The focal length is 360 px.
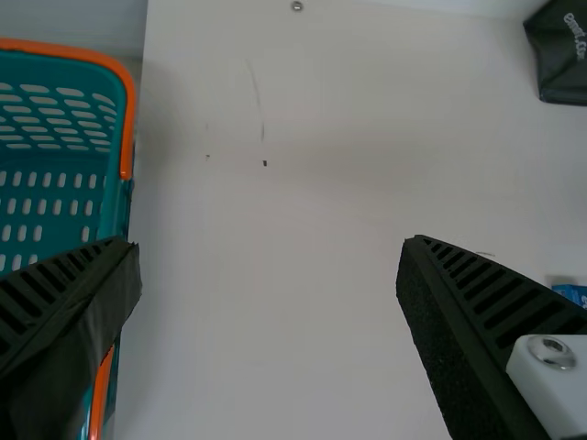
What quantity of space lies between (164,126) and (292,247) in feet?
0.582

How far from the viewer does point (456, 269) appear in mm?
93

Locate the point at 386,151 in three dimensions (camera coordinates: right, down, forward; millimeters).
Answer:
(102, -69, 394)

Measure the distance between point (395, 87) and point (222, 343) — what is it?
33.6cm

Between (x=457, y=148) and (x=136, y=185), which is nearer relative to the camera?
(x=136, y=185)

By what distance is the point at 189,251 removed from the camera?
334 mm

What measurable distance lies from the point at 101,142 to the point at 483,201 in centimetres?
45.8

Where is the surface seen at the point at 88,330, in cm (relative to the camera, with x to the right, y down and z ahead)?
(-4.7, 2.7, 8.2)

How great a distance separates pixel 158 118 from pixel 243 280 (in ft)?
0.608

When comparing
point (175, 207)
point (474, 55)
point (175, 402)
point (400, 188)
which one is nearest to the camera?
point (175, 402)

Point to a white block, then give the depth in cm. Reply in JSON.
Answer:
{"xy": [559, 386], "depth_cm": 5.7}

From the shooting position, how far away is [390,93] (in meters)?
0.415

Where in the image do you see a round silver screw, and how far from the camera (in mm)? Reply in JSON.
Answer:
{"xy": [552, 352], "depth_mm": 62}

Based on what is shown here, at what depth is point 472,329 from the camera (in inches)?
2.97

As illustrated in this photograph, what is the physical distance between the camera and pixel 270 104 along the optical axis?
1.270 ft

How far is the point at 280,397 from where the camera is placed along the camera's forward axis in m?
0.314

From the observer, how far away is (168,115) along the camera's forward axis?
366mm

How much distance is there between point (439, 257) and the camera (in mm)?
100

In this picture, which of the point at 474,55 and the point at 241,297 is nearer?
the point at 241,297
